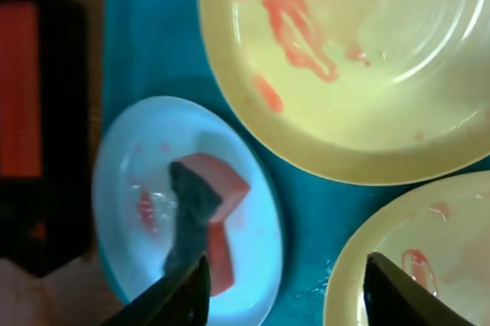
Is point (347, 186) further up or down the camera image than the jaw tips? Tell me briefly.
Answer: In the camera image, point (347, 186) appears further up.
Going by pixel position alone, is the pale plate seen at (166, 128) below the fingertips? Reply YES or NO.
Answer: NO.
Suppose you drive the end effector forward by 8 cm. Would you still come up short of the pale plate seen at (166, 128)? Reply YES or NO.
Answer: YES
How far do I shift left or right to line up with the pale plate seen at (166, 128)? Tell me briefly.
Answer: Best guess: 9.5 cm left.
